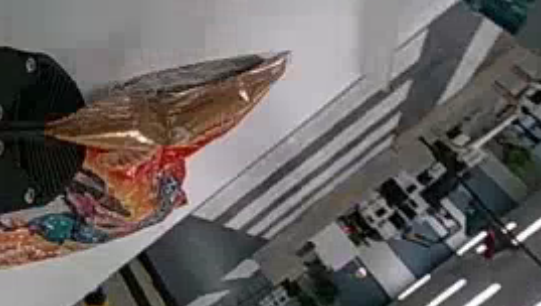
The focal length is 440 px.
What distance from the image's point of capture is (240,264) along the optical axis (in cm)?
669.2

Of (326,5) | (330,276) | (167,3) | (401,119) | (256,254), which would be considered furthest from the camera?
(330,276)

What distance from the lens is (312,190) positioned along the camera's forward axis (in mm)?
5537

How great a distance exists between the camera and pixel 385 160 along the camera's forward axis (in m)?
6.869

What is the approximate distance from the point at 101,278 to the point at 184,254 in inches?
139.37

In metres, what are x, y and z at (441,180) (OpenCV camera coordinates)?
(3.555, 0.554, 9.689)

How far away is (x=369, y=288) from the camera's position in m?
14.771

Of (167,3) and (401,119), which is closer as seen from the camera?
(167,3)

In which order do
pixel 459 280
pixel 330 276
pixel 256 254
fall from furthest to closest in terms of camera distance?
1. pixel 330 276
2. pixel 459 280
3. pixel 256 254

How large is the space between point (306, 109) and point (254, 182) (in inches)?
119.59

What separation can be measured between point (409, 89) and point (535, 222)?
24.283 ft

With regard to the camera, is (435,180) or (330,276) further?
(330,276)

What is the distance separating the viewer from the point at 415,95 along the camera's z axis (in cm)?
492.3

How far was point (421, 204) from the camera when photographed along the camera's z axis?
386.58 inches

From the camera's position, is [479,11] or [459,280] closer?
[479,11]

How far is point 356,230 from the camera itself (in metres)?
10.187

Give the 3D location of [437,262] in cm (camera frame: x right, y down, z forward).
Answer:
(519.4, 343.2, 1464.0)

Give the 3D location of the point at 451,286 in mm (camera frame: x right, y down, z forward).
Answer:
(3985, 2966, 10412)

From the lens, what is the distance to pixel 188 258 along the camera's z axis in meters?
4.285

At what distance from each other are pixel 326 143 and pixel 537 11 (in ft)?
12.213

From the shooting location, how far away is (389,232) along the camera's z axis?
9790mm

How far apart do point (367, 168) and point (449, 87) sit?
1.632 m

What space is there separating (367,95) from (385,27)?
328.1 cm
